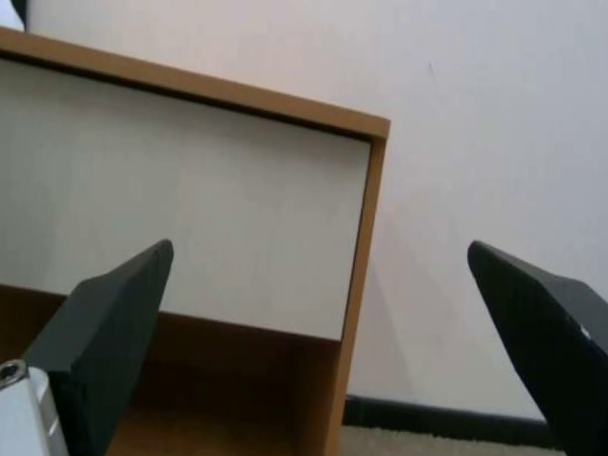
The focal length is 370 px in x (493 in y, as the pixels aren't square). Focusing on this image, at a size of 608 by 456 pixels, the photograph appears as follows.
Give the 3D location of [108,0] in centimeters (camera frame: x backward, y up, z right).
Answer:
(-57.2, 27.3, -31.2)

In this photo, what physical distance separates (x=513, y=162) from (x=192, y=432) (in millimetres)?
668

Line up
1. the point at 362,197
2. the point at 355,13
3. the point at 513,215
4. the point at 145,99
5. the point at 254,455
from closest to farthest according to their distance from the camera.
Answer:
the point at 145,99
the point at 362,197
the point at 254,455
the point at 355,13
the point at 513,215

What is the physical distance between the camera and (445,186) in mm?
694

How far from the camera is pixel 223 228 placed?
32.3 centimetres

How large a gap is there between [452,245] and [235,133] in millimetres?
539

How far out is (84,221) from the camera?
305mm

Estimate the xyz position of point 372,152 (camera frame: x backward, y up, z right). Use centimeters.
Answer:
(-33.2, 5.0, 6.1)

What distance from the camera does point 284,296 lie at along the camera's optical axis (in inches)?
13.46

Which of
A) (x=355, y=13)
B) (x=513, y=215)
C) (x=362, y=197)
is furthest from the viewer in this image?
(x=513, y=215)

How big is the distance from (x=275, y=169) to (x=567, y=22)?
0.65 meters

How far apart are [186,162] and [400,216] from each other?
0.48m

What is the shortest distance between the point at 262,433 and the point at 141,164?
385 millimetres

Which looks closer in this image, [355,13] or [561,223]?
[355,13]

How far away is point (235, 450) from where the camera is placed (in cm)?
52.1

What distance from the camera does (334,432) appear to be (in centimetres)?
38.0

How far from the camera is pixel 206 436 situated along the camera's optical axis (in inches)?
20.96

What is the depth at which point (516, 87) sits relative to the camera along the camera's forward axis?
68.3 centimetres

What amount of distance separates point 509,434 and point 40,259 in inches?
35.27

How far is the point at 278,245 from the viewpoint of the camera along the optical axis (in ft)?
1.09

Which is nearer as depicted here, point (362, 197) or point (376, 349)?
point (362, 197)

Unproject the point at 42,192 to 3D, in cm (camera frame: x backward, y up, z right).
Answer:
(-29.7, 2.3, -22.2)

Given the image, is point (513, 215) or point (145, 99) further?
point (513, 215)
